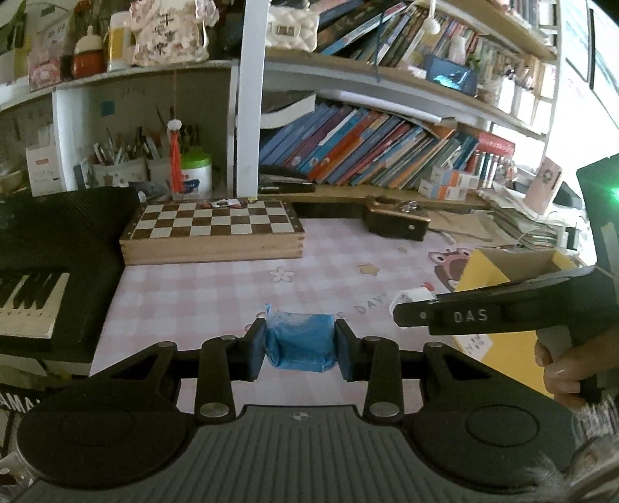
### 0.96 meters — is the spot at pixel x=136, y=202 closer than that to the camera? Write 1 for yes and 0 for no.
1

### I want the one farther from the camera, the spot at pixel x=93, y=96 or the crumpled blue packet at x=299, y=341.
The spot at pixel x=93, y=96.

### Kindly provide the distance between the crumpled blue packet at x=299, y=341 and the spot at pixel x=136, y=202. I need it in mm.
489 millimeters.

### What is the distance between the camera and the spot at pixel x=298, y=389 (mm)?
264 millimeters.

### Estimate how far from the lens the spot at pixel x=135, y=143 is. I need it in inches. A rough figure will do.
23 inches.

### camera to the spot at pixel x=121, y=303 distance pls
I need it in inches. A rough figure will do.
13 inches.

